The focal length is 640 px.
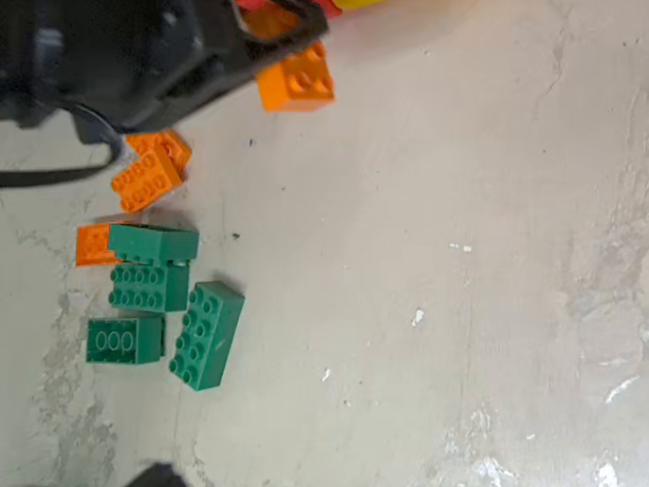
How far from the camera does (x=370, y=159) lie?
1.393ft

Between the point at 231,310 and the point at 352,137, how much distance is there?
148 mm

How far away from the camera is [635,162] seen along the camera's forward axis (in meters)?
0.304

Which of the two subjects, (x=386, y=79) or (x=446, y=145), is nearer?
(x=446, y=145)

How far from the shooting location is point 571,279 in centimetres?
32.8

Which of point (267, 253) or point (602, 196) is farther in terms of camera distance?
point (267, 253)

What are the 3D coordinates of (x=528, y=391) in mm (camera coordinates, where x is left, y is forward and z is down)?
(-112, 346, 76)

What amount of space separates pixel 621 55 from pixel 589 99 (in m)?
0.028

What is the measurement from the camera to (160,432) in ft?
1.829

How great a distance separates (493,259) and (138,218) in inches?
13.17

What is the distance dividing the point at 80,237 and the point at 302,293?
0.807 feet

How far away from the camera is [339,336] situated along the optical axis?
1.440 ft

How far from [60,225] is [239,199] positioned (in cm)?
23.2

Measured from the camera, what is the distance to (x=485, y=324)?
365 mm

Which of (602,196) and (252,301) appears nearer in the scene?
(602,196)

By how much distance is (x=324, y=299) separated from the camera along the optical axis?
449 mm

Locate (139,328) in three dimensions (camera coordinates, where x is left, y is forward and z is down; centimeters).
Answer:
(12.7, 54.0, 5.5)

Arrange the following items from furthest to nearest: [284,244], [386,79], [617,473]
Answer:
[284,244] > [386,79] > [617,473]

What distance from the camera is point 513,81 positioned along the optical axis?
0.352m

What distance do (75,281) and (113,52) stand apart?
416mm

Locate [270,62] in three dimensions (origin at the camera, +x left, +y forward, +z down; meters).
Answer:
(0.022, 0.295, -0.076)

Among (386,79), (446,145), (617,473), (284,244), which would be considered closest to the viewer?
(617,473)

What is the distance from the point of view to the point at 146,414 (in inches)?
22.42
